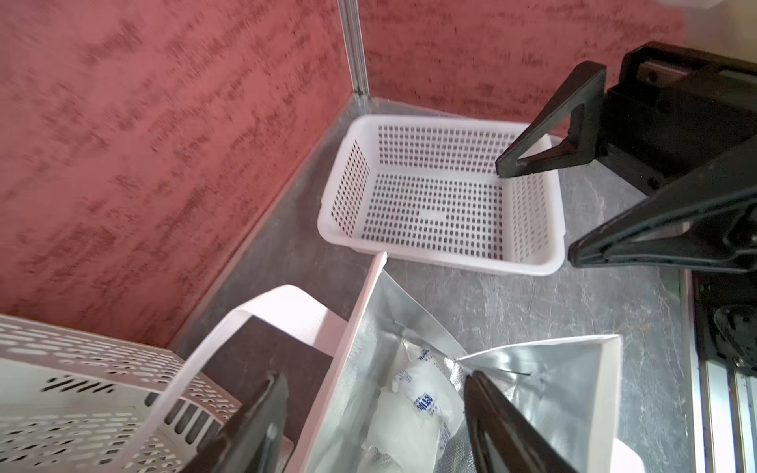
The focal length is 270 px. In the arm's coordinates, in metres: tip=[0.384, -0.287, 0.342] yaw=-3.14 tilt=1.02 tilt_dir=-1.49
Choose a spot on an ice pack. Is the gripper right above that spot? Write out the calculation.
Ice pack: at (410, 414)
Where the gripper would land: (403, 399)
Gap right in the picture ≈ 0.009 m
Gap up in the picture ≈ -0.015 m
Picture right, in the arm's axes = (cos(yaw), sin(yaw)) = (cos(-3.14), sin(-3.14)) = (-1.000, -0.002)
Picture up, in the arm's axes = (-sin(yaw), cos(yaw)) = (0.002, -1.000)
Move = gap right × picture right + gap up × picture up = 0.009 × (-1.000, -0.002) + (-0.015) × (0.002, -1.000) = (-0.009, 0.015) m
Goal = tip + move = (0.384, -0.287) + (-0.009, 0.015) = (0.375, -0.272) m
Length of the move = √((-0.009)² + 0.015²) = 0.017 m
Lined up (within 0.02 m)? 0.017 < 0.02, so yes
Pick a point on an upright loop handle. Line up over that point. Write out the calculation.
Upright loop handle: at (287, 303)
Where the gripper would land: (403, 399)
Gap right in the picture ≈ -0.056 m
Gap up in the picture ≈ 0.041 m
Picture right, in the arm's axes = (cos(yaw), sin(yaw)) = (cos(-3.14), sin(-3.14)) = (-1.000, -0.002)
Picture up, in the arm's axes = (-sin(yaw), cos(yaw)) = (0.002, -1.000)
Move = gap right × picture right + gap up × picture up = -0.056 × (-1.000, -0.002) + 0.041 × (0.002, -1.000) = (0.056, -0.041) m
Goal = tip + move = (0.384, -0.287) + (0.056, -0.041) = (0.440, -0.328) m
Length of the move = √(0.056² + (-0.041)²) = 0.069 m
Lined up already (within 0.02 m)? 0.069 ≥ 0.02, so no
